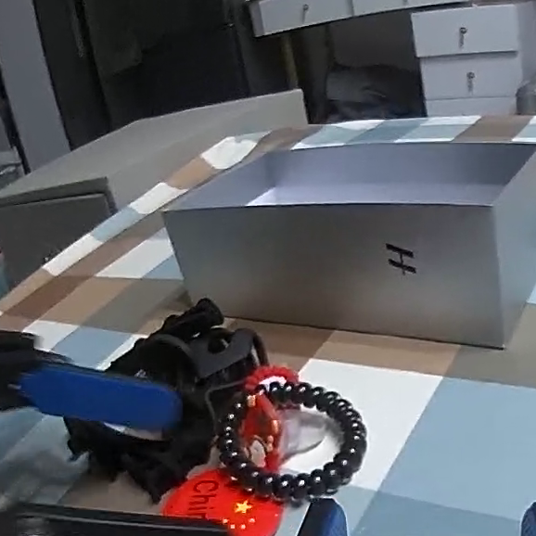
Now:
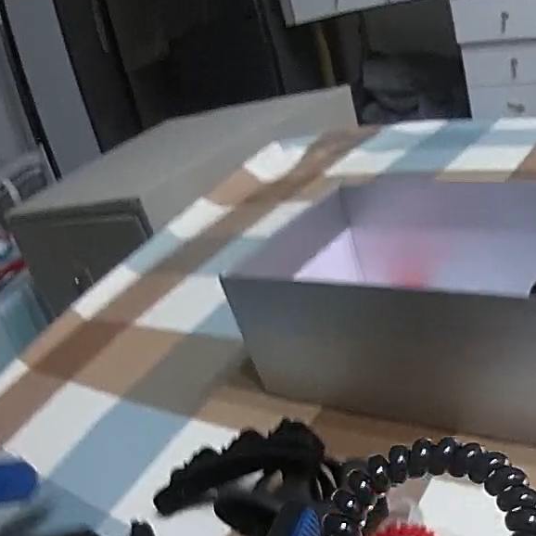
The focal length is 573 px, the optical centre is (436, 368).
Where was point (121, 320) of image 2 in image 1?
[84, 274]
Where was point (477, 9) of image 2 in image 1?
[436, 24]
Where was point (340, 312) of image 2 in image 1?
[247, 230]
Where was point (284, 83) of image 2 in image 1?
[250, 91]
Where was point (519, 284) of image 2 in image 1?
hidden
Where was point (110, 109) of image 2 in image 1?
[83, 113]
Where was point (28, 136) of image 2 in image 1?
[3, 137]
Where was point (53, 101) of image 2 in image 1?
[28, 104]
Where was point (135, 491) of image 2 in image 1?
hidden
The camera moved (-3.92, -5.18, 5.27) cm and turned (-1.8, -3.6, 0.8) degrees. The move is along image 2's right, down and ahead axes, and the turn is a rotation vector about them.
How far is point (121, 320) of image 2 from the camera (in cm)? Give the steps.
Match in image 1: (84, 274)
Lens distortion: too large to triangulate
Depth ≈ 36.0 cm
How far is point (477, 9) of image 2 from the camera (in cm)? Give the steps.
Match in image 1: (436, 24)
Lens distortion: too large to triangulate
Depth ≈ 147.6 cm
